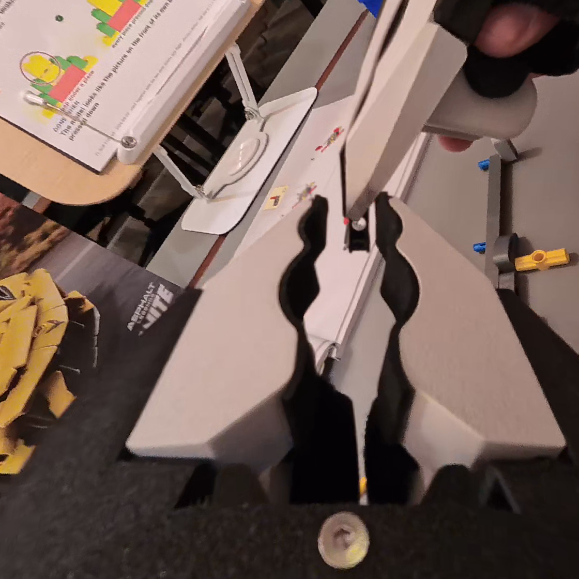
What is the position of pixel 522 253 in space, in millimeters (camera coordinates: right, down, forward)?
(123, -20, 202)

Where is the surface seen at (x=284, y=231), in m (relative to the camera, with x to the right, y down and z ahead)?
(-0.001, -0.017, 0.116)

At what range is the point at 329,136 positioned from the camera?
415 millimetres

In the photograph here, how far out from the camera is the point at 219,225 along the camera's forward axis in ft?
1.646

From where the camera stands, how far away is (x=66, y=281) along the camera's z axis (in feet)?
1.313

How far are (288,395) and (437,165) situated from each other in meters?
0.257

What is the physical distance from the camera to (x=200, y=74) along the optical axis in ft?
1.364

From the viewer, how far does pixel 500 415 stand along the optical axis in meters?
0.066

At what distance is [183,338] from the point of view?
88mm

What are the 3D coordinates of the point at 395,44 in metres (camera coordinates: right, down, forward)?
(0.034, -0.078, 0.122)

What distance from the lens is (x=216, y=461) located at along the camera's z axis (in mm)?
68

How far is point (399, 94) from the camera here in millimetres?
116

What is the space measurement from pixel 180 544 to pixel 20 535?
0.023m

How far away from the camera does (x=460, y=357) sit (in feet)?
0.251
